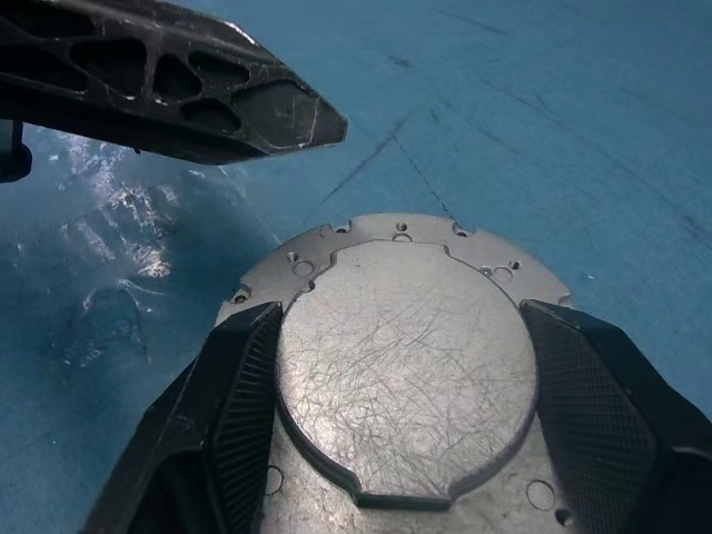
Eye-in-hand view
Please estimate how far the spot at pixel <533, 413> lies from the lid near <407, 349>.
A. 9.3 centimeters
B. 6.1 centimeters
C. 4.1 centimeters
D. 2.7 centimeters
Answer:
D
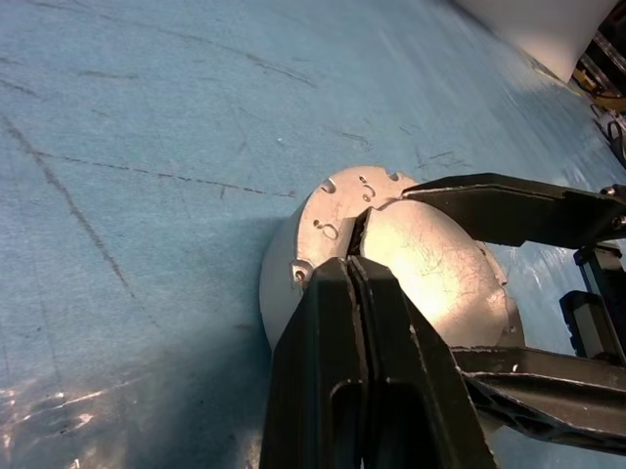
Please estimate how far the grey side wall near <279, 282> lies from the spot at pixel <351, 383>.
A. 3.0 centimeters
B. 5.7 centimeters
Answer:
B
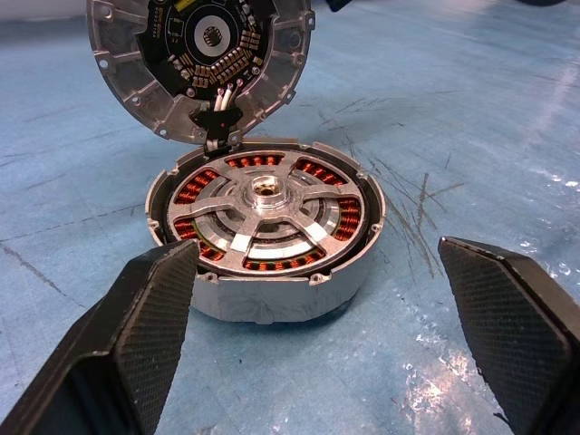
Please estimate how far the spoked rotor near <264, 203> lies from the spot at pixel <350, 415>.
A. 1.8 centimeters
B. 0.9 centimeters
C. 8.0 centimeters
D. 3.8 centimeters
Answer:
C
